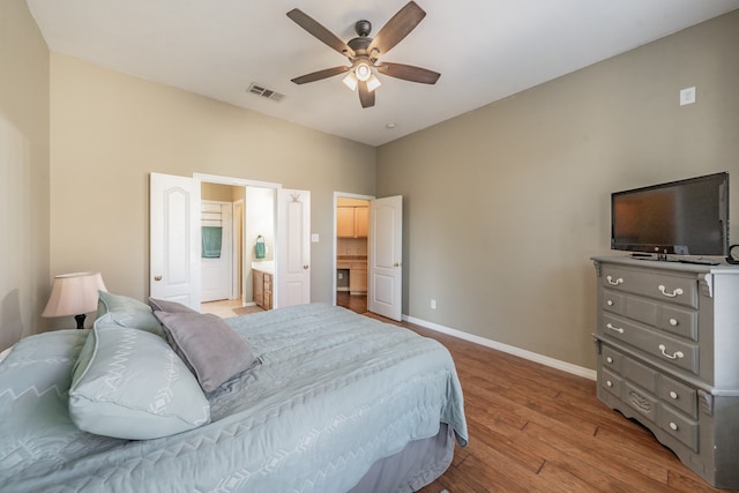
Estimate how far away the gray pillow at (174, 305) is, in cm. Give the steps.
Edge pixels: (148, 302), (195, 311)
True span ~ 26.2 cm
Span in pixels = sqrt((195 - 148)**2 + (311 - 302)**2) = 48 px
Focal length ~ 280 px
Depth = focal length * true span / span in pixels = 280 * 26.2 / 48 = 152.8 cm
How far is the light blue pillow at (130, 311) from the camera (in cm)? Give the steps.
Edge pixels: (96, 313), (163, 329)
True span ~ 33.3 cm
Span in pixels = sqrt((163 - 96)**2 + (329 - 313)**2) = 69 px
Depth = focal length * true span / span in pixels = 280 * 33.3 / 69 = 135.1 cm
